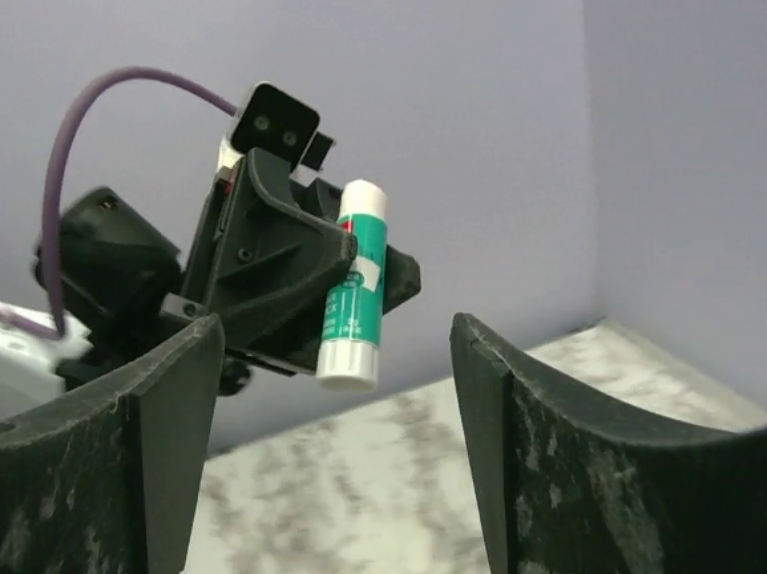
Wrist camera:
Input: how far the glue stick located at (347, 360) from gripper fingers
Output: The gap is 1.3 cm.
